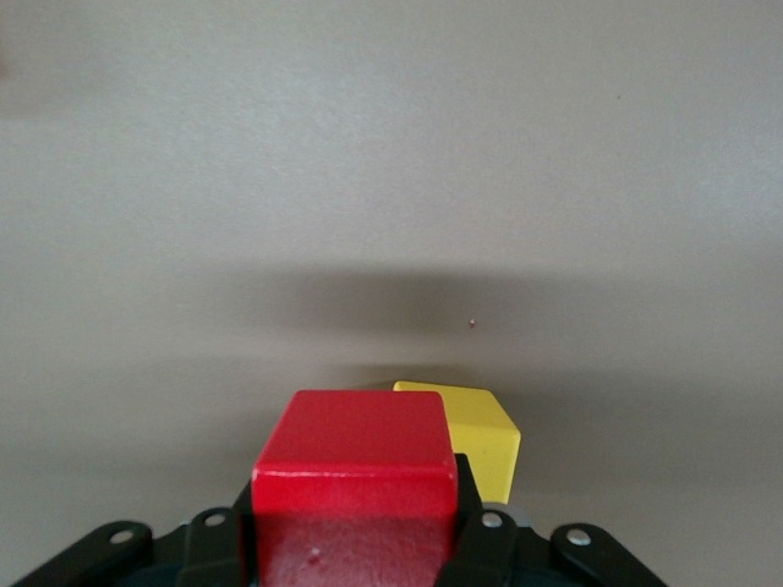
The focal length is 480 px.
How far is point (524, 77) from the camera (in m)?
0.21
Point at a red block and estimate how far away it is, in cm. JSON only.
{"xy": [355, 473], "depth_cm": 11.7}
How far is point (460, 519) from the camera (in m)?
0.12
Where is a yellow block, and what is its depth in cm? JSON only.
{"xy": [482, 431], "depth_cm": 18.3}
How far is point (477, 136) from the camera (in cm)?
21.4
